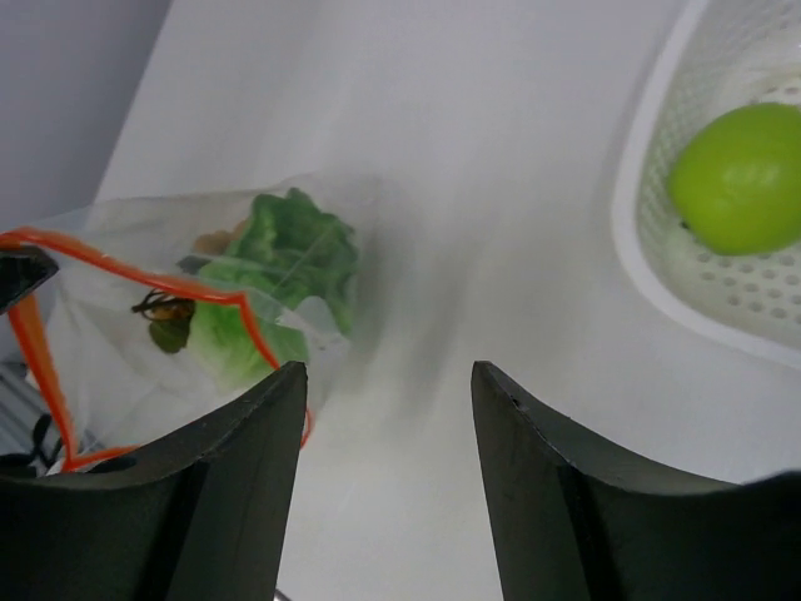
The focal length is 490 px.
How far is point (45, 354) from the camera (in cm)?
24.0
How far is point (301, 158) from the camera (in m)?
0.485
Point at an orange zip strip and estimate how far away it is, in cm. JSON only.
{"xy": [23, 316], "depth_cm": 22.6}
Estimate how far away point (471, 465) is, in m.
0.354
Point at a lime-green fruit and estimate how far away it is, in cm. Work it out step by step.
Location: (735, 180)
Endpoints: (734, 110), (734, 254)
Size in pixels = 254 - 110 = 144 px
Physical size ~ 7.6 cm
Distance from the camera = focal length * physical size / size in pixels = 490 * 7.6 / 144 = 25.9 cm
